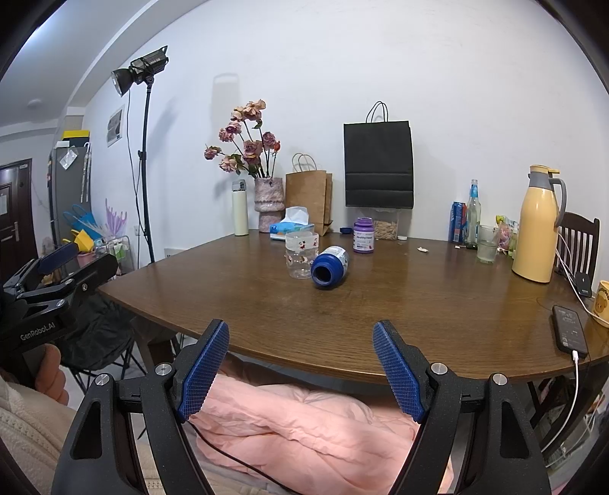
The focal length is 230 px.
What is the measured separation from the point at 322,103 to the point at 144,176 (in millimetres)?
901

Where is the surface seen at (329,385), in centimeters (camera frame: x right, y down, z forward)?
(4.1, 18.6, 30.4)

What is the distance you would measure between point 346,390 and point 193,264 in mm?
505

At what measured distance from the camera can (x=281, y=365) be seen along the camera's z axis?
0.828ft

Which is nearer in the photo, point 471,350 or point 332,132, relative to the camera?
point 471,350

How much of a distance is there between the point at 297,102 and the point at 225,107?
42.2 cm

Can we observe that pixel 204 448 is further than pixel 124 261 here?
No

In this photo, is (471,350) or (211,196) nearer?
(471,350)

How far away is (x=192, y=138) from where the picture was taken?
1.135 m

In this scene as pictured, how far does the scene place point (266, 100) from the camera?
0.937 metres

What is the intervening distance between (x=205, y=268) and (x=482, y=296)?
63.5 centimetres

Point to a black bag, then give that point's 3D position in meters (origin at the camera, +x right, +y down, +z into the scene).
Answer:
(379,164), at (0.278, -0.332, 0.750)

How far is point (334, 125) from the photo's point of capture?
876 millimetres

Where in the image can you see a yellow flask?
[537,236]

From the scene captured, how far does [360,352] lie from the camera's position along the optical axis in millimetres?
254

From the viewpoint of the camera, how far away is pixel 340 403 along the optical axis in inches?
9.71

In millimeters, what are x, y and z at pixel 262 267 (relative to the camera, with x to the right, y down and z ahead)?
(-93, 23, 563)

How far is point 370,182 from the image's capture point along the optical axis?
782 mm

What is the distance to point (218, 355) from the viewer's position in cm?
9.4
